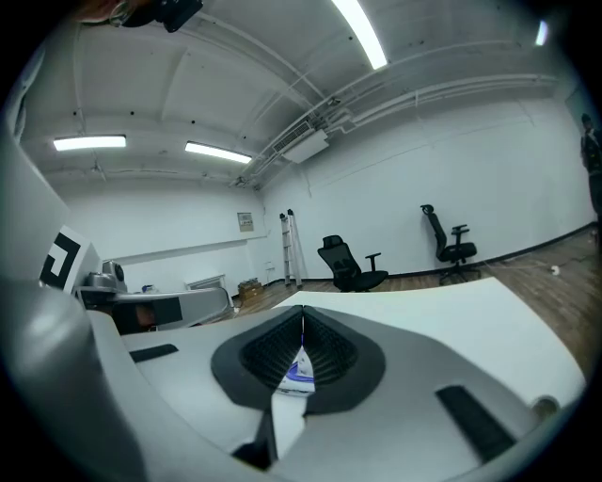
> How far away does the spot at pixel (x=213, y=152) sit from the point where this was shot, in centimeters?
192.6 centimeters.
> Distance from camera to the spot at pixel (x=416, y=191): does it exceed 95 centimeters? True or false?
True.
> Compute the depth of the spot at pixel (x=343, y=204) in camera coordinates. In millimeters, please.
2724 millimeters.
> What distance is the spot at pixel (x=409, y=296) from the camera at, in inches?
16.7 inches.
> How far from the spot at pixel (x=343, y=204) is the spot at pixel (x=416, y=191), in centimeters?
132.5 centimeters.
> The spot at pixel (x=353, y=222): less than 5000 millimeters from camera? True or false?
True.
